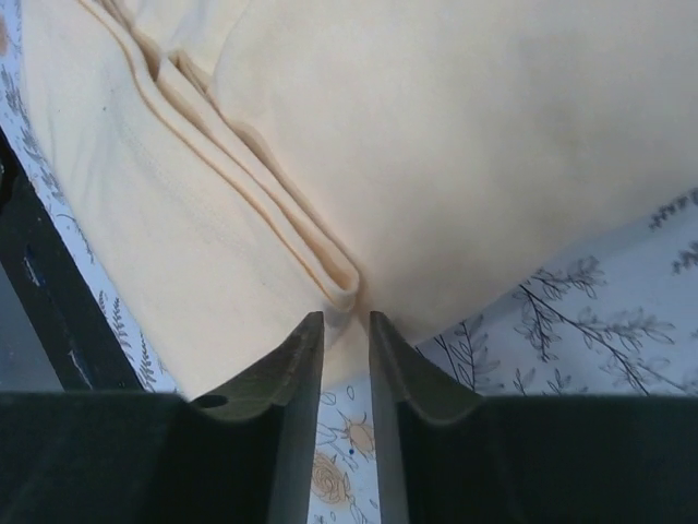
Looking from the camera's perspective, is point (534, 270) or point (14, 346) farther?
point (14, 346)

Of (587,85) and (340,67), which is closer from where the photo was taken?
(587,85)

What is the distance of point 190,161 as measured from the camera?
18.1cm

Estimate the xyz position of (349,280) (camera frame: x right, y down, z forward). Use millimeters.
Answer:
(0, 5, 159)

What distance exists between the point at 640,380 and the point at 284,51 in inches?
6.14

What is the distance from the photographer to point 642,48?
0.330ft

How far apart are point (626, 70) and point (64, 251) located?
346 mm

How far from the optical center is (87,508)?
0.094 ft

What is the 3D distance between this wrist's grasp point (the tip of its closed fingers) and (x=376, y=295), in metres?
0.018

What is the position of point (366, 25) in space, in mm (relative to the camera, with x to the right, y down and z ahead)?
(6, -77, 136)

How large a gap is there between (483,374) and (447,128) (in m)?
0.082

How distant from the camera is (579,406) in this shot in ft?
0.109

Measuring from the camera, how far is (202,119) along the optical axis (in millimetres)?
178

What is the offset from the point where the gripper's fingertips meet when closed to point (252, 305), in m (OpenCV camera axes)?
(-0.040, -0.003, 0.034)

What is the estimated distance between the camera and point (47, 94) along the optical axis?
22.7cm

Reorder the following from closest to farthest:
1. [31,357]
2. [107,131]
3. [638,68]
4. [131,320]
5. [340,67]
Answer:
[638,68] → [340,67] → [107,131] → [131,320] → [31,357]

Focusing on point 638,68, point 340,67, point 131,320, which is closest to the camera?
point 638,68

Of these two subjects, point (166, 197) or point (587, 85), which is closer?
point (587, 85)

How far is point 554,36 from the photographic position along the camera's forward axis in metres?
0.109

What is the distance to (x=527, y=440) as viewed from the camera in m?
0.032

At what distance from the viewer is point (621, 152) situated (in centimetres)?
11.0

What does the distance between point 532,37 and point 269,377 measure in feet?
0.354

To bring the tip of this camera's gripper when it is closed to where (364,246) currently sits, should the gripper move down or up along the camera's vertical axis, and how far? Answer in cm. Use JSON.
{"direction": "up", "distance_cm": 2.7}

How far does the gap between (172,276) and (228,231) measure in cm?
4.5

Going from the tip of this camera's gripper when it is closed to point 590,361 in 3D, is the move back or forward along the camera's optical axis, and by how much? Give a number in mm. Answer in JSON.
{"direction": "back", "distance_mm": 23}

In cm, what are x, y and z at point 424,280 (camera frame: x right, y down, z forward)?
(2.6, 0.5, 14.8)

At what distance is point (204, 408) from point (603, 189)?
112 mm
